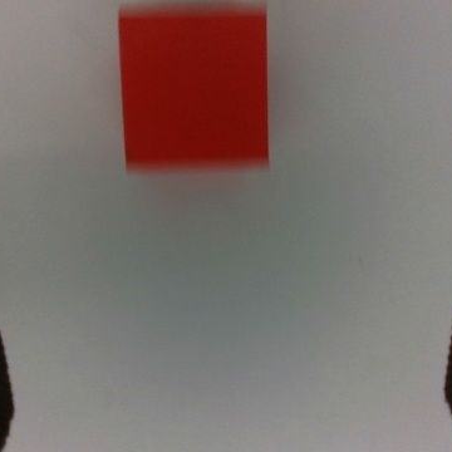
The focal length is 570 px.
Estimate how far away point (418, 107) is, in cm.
24.2
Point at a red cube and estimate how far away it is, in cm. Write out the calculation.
Position in the image: (192, 48)
Edge pixels: (122, 87), (267, 85)
Size in pixels = √((267 − 122)² + (87 − 85)²) = 145 px
Actual size ≈ 4.7 cm
Depth = focal length × actual size ÷ size in pixels = 570 × 4.7 ÷ 145 = 18.5 cm
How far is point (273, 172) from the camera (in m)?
0.24
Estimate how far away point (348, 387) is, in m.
0.26
